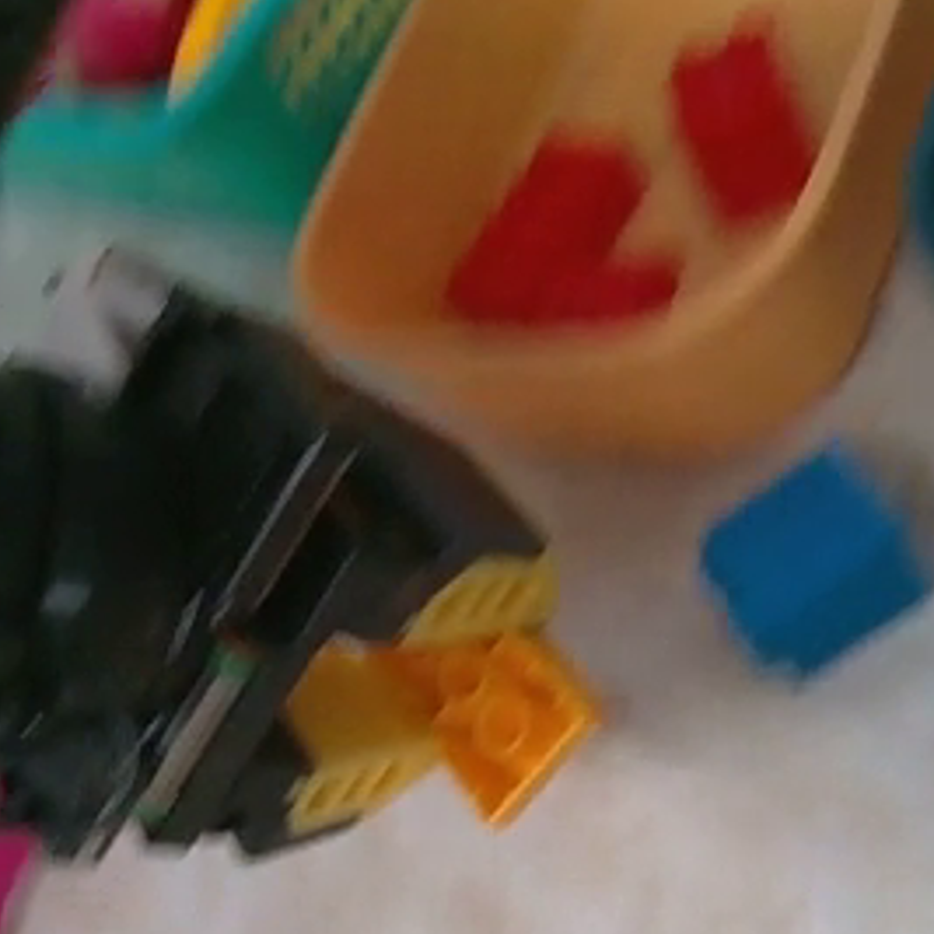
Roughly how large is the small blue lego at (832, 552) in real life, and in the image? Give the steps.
Physical size ≈ 4.1 cm
Opposite edges: (734, 621), (889, 513)
Apparent size = sqrt((889 - 734)^2 + (621 - 513)^2) = 189 px
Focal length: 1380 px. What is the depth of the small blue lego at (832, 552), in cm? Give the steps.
Depth = focal length * physical size / apparent size = 1380 * 4.1 / 189 = 29.9 cm
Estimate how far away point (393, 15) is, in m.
0.436
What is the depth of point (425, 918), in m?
0.355
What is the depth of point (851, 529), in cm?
30.4
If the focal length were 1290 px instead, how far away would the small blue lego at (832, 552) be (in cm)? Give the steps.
Depth = focal length * physical size / apparent size = 1290 * 4.1 / 189 = 28.0 cm
